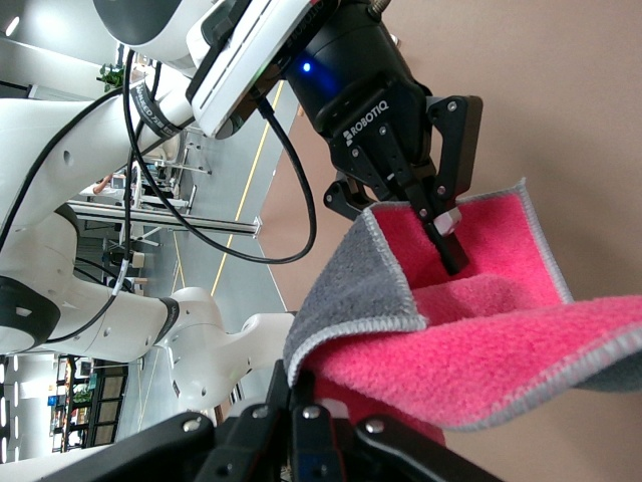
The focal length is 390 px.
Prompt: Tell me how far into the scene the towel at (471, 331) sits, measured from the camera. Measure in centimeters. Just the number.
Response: 12.2

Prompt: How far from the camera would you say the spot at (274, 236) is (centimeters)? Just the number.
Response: 131.4

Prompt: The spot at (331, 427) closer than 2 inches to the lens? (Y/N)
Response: N

